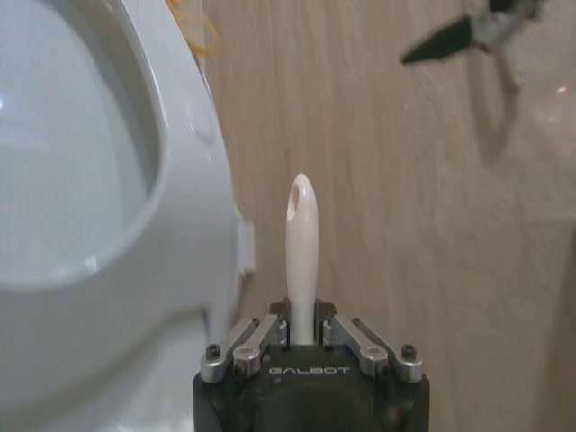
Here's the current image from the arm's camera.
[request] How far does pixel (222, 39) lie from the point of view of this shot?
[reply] 89.3 centimetres
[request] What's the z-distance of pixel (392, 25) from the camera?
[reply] 58.8 centimetres
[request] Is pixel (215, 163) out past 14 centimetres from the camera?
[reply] yep
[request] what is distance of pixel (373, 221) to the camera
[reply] 59.1 centimetres
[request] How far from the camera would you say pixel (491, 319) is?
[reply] 46.6 centimetres
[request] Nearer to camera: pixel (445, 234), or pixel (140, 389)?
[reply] pixel (140, 389)
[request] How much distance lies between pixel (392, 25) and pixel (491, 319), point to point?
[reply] 45.1 centimetres
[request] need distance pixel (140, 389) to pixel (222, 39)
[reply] 81.9 centimetres
